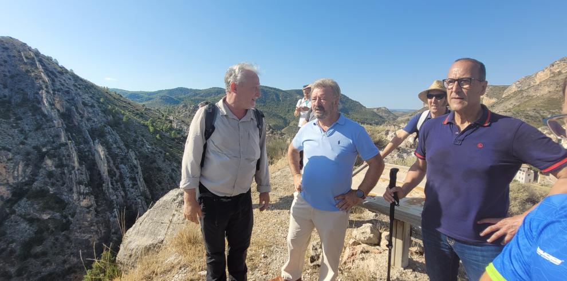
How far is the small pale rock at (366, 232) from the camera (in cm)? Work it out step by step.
Edges: (352, 234), (380, 234)
Actual span ≈ 36.9 cm
Span in the image = 380 − 352 = 28 px
Focal length ≈ 240 px
Depth = focal length × actual span ÷ span in the image = 240 × 36.9 ÷ 28 = 316.3 cm
